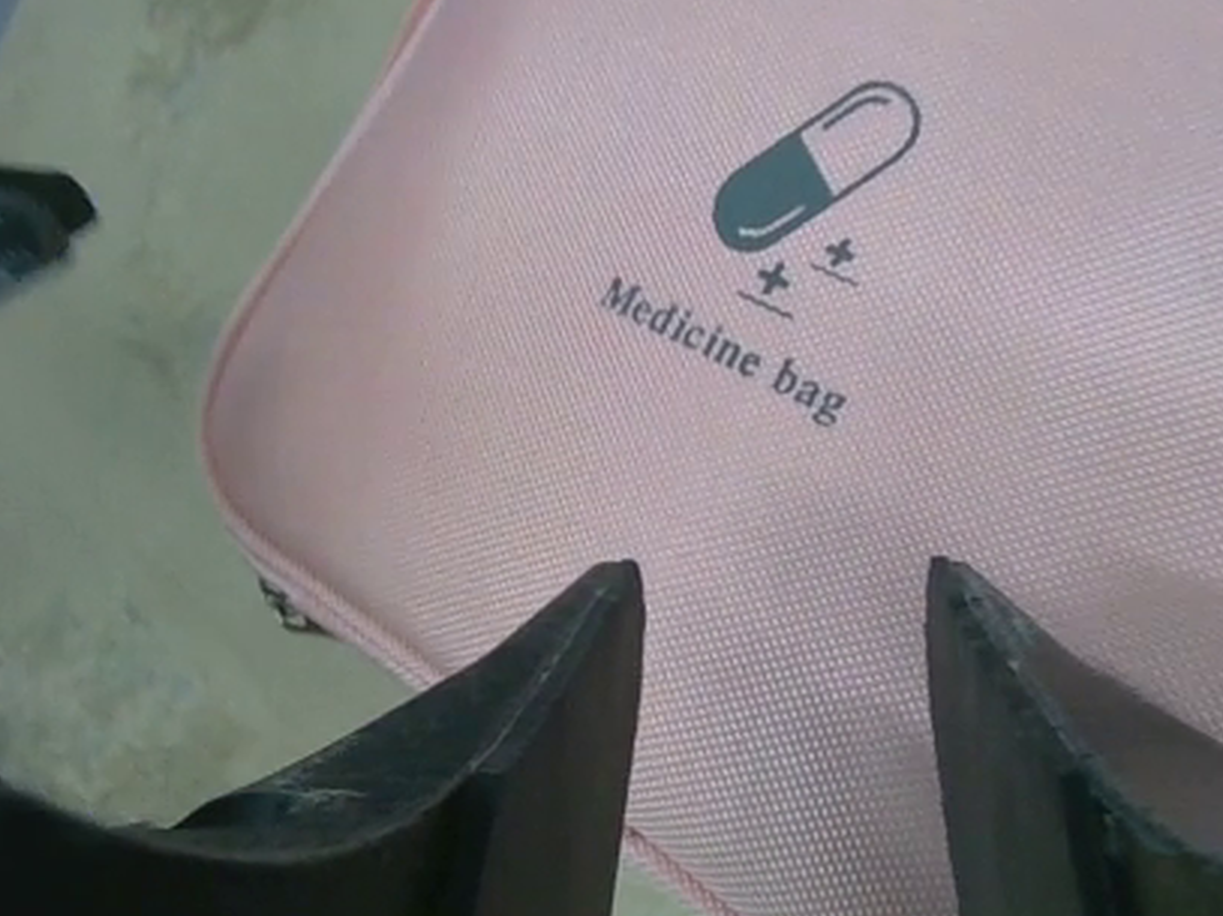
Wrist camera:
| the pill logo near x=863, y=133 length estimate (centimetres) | 4.0 |
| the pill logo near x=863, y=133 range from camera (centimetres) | 19.9 |
